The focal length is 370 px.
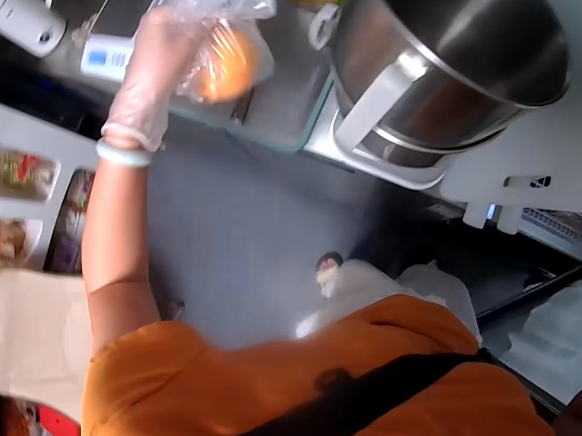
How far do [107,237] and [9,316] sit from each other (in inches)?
42.19

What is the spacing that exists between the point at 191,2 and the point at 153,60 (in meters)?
0.067

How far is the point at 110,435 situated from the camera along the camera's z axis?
152mm

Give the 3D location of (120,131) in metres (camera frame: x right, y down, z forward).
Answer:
(-0.151, -0.077, 0.290)

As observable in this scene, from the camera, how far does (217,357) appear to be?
0.230 metres

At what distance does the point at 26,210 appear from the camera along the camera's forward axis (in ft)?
3.834

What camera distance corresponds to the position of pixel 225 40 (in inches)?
12.87

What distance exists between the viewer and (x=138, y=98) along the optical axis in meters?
0.286

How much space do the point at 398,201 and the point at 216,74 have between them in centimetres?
115.0

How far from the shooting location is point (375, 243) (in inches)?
57.68

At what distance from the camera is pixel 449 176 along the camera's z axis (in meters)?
0.566

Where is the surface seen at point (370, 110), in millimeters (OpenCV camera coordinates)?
(62, -84, 271)

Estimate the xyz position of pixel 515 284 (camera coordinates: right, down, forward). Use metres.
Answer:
(0.949, 0.281, 1.315)

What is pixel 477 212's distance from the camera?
563 millimetres

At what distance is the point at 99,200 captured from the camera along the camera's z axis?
32.0 cm
